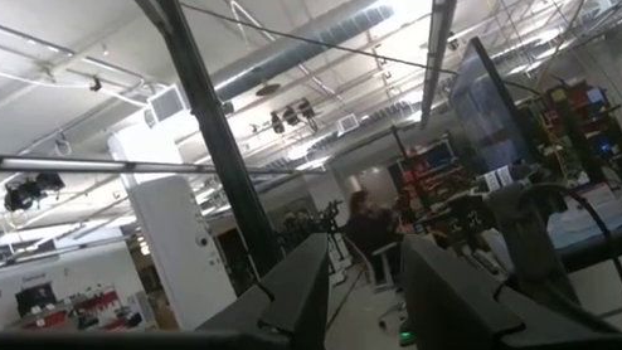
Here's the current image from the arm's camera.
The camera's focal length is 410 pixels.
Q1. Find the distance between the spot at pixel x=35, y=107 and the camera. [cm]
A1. 355 cm

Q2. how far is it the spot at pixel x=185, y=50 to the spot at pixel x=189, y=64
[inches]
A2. 1 in

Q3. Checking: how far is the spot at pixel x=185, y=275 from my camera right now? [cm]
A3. 434 cm

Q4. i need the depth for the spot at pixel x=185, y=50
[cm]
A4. 65 cm

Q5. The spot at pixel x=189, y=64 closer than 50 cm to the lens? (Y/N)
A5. N

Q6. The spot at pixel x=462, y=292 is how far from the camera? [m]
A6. 0.07 m

